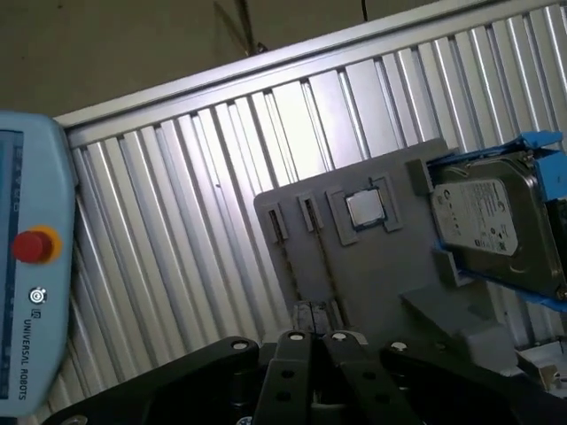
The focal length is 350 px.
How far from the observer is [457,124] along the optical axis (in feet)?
1.192

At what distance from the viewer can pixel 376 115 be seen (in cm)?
36.0

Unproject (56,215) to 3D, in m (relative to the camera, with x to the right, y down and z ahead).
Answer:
(-0.216, -0.001, 0.329)

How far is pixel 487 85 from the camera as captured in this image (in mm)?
361

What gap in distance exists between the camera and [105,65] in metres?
1.135

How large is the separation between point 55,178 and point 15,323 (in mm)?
146

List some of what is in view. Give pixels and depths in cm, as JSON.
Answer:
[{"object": "grey holder tray", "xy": [372, 274], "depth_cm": 36.1}, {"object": "pale blue teach pendant", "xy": [27, 292], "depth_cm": 33.3}, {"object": "ribbed table", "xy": [176, 221], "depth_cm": 36.4}]

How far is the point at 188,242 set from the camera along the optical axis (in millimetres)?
365

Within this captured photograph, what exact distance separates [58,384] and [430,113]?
19.27 inches

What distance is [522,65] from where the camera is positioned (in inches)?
14.16

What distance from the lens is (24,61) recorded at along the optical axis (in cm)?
114.2

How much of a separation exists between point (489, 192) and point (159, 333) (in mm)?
337

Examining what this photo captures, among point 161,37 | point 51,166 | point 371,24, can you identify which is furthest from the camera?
point 161,37

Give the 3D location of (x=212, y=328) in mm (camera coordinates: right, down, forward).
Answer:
(-76, 118, 369)

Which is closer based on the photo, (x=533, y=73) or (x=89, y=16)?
(x=533, y=73)

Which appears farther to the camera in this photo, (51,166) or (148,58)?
(148,58)

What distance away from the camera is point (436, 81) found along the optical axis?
0.360 meters

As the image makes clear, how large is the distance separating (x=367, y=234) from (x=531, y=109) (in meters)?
0.217
